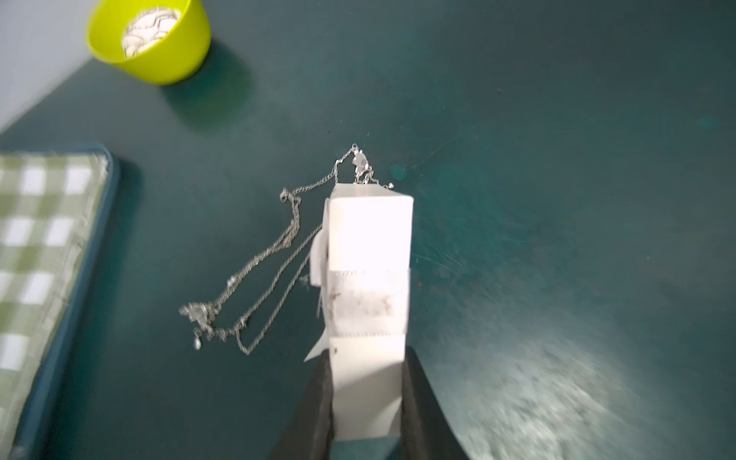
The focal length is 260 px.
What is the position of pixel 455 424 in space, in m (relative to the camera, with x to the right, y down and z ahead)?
(0.055, 0.114, 0.154)

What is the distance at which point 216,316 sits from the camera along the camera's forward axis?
20.0cm

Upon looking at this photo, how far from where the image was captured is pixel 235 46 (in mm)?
283

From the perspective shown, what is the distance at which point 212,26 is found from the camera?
299 millimetres

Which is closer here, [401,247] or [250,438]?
[401,247]

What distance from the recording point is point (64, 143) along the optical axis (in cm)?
28.7

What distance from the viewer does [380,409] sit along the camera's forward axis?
7.9 centimetres

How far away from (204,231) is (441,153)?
208 millimetres

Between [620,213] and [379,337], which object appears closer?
[379,337]

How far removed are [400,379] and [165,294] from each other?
220mm

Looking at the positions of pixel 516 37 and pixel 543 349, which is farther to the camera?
pixel 516 37

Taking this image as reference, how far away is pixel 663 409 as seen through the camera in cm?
14.0

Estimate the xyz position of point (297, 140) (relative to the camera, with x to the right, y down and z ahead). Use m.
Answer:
(-0.060, -0.070, 0.233)

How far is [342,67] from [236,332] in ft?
0.773

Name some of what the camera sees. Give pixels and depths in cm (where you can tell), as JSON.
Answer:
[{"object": "tilted box", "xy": [370, 230], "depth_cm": 7.2}, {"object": "necklace", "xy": [257, 262]}]

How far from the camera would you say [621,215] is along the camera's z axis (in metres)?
0.169

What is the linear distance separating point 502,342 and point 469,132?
0.144 meters

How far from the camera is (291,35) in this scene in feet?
0.892
